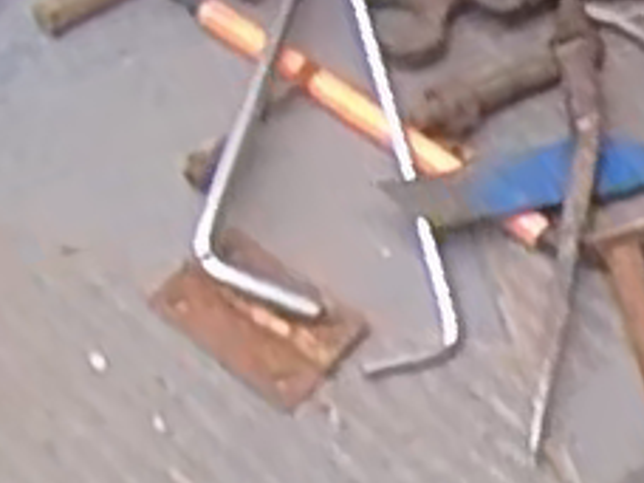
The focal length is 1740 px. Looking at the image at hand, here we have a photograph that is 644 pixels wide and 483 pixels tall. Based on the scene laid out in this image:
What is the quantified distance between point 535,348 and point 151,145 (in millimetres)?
123

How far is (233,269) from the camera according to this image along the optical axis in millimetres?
459

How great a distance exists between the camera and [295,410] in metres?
0.453

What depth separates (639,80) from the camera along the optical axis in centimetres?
51.8

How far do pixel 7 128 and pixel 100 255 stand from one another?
0.050 m

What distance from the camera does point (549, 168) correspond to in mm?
485

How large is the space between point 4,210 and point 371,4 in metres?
0.125

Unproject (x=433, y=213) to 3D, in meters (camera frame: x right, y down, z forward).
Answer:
(0.030, -0.008, 0.471)

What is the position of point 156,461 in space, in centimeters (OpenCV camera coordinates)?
(-4.1, 5.5, 44.3)

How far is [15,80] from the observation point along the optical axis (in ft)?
1.673

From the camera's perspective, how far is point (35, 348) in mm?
462

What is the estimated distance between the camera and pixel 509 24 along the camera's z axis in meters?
0.525

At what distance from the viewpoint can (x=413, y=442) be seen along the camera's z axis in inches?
17.63

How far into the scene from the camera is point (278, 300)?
45.9 cm

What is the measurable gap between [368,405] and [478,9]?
138 millimetres

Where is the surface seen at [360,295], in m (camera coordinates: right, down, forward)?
(0.010, 0.014, 0.467)
